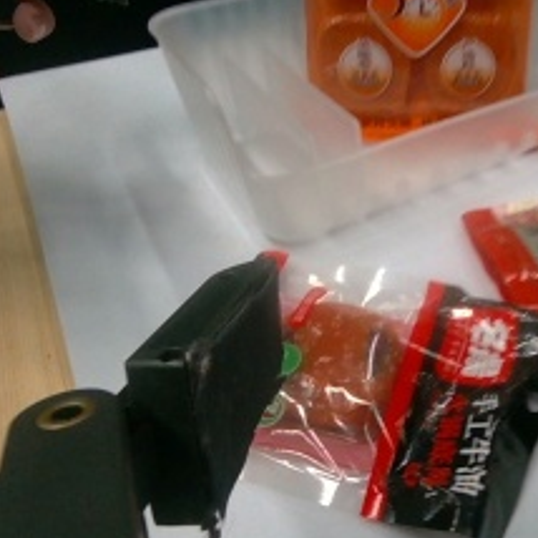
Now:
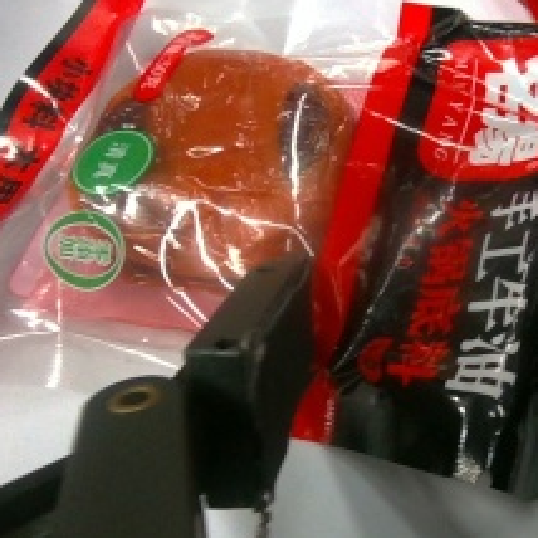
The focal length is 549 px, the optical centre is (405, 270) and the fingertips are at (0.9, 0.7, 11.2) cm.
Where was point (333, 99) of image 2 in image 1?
[392, 336]
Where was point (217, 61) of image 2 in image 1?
[333, 310]
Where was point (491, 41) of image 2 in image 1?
[475, 308]
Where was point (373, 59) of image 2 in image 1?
[414, 313]
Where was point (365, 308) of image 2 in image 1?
[406, 449]
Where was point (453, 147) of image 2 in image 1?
[454, 365]
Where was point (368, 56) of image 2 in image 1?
[411, 311]
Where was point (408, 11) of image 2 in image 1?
[432, 287]
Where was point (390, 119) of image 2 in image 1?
[422, 349]
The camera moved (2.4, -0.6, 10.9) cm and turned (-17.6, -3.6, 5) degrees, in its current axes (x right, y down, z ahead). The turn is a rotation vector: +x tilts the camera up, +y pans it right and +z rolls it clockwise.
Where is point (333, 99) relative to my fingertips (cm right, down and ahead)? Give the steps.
Match in image 1: (392, 336)
Lens distortion: small
With the camera's turn undone = (392, 336) rotated by (17.6, 3.6, -5) degrees = (425, 165)
Disparity in x = 425 - 333 = 92 px
Pixels from centre = 425 - 405 = 20 px
Depth = (focal length × move right - pixels from centre × move ahead) / disparity = (549 × 2.4 - 20 × 10.9) / 92 = (1317.6 - 218) / 92 = 1099.6 / 92 = 12.0 cm
Right of the camera = (x - centre x) × depth / focal length = (333 - 405) × 12.0 / 549 = -1.6 cm
Down from the camera = (y - centre y) × depth / focal length = (99 - 270) × 12.0 / 549 = -3.7 cm
From the fingertips = (right, down, depth) - fingertips = (-1.6, -3.7, 12.0) - (0.9, 0.7, 11.2) = (-2.5, -4.4, 0.8) cm
Between the fingers? no
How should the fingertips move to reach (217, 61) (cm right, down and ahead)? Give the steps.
Match in image 1: (333, 310)
Lens distortion: small
With the camera's turn undone = (333, 310) rotated by (17.6, 3.6, -5) degrees = (363, 144)
Disparity in x = 363 - 217 = 146 px
Pixels from centre = 363 - 405 = -42 px
Depth = (focal length × move right - pixels from centre × move ahead) / disparity = (549 × 2.4 - (-42) × 10.9) / 146 = (1317.6 - (-457.8)) / 146 = 1775.4 / 146 = 12.2 cm
Right of the camera = (x - centre x) × depth / focal length = (217 - 405) × 12.2 / 549 = -4.2 cm
Down from the camera = (y - centre y) × depth / focal length = (61 - 270) × 12.2 / 549 = -4.6 cm
From the fingertips = (right, down, depth) - fingertips = (-4.2, -4.6, 12.2) - (0.9, 0.7, 11.2) = (-5.1, -5.3, 1.0) cm
Between the fingers? no
